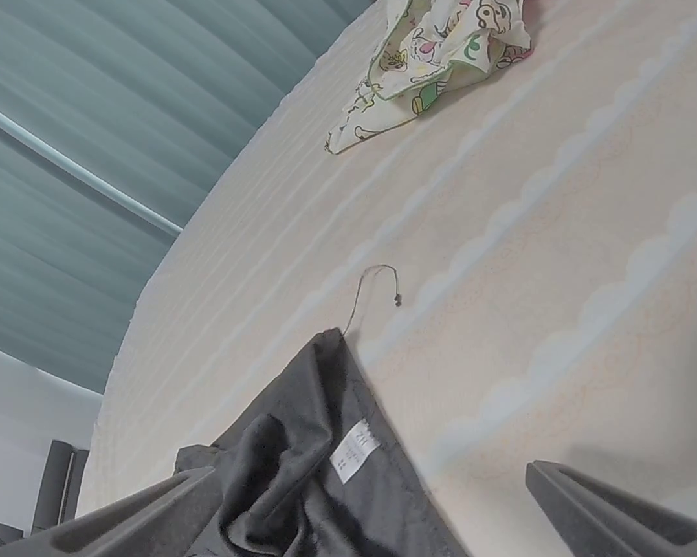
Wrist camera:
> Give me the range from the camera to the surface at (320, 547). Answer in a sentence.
Seen from the camera, the surface at (320, 547) lies at a depth of 12.9cm.
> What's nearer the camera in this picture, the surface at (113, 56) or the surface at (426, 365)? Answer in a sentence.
Of the two, the surface at (113, 56) and the surface at (426, 365), the one nearest the camera is the surface at (426, 365).
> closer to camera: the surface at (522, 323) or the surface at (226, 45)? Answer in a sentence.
Out of the surface at (522, 323) and the surface at (226, 45), closest to the camera is the surface at (522, 323).
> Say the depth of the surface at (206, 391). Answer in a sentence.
The estimated depth of the surface at (206, 391) from the camera is 34.7cm.
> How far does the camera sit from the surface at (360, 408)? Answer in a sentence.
The camera sees the surface at (360, 408) at a depth of 17.6cm.
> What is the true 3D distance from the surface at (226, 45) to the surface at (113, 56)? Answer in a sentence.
The direct distance between the surface at (226, 45) and the surface at (113, 56) works out to 49.0cm.
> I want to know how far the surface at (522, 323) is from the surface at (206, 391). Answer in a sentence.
As the crow flies, the surface at (522, 323) to the surface at (206, 391) is 33.3cm.
